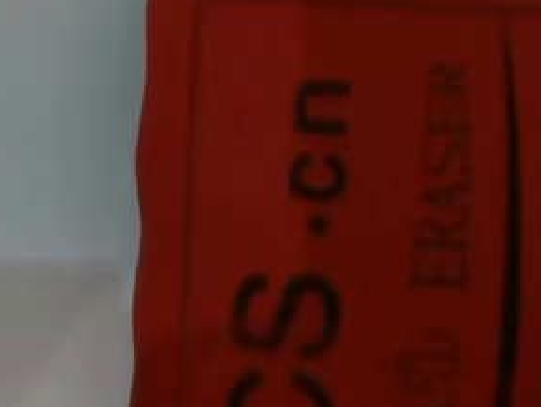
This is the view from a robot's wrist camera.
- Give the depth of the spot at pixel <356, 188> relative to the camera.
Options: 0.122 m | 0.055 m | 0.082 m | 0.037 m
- 0.122 m
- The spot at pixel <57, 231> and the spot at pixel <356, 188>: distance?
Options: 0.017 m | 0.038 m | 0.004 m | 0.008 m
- 0.038 m
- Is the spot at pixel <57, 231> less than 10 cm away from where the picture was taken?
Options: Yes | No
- No
